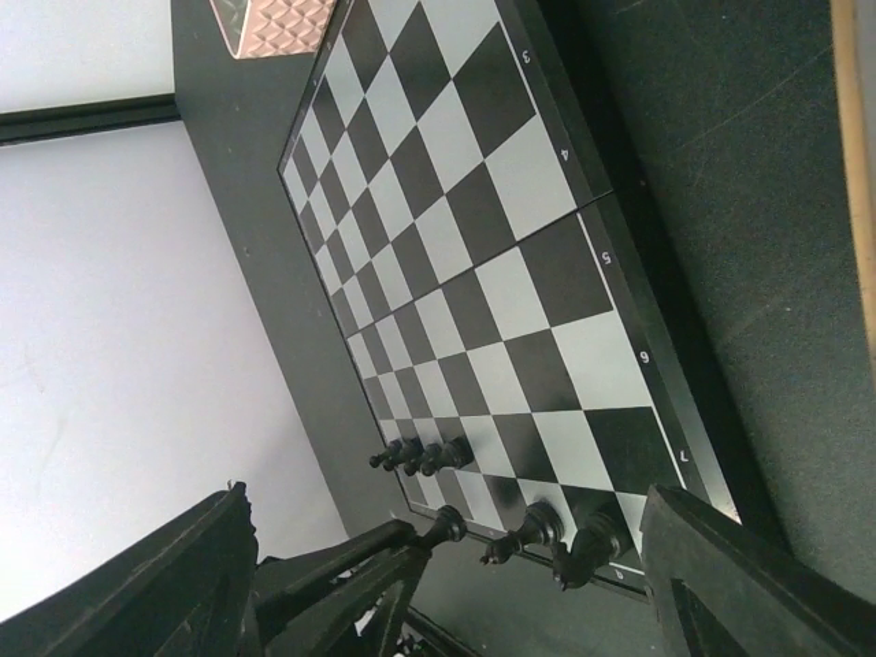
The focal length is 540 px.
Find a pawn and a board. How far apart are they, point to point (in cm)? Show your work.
Pawn: at (542, 523), depth: about 22.6 cm
Board: at (457, 204), depth: about 21.4 cm
Offset in the image plane: about 13.7 cm
Depth offset = 22.6 - 21.4 = 1.2 cm
Total distance = sqrt(offset in the image plane^2 + depth offset^2) = sqrt(13.7^2 + 1.2^2) = 13.8 cm
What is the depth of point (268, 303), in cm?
66.2
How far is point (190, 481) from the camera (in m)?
0.727
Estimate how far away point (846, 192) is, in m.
0.116
